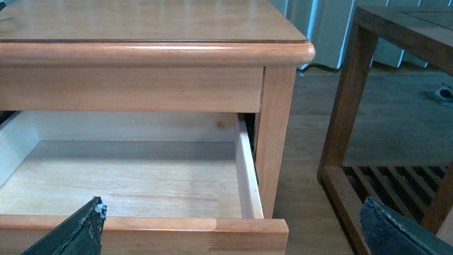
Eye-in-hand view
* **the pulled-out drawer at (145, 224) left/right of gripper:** Left
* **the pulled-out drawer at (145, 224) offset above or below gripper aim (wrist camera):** Down by 0.115m
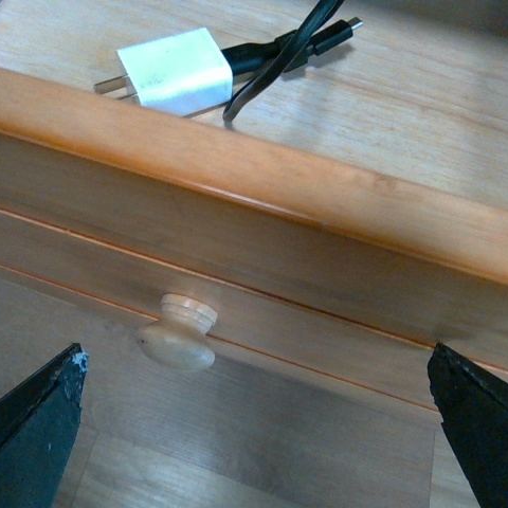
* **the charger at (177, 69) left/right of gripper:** Left
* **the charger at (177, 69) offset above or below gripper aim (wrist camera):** Up by 0.052m
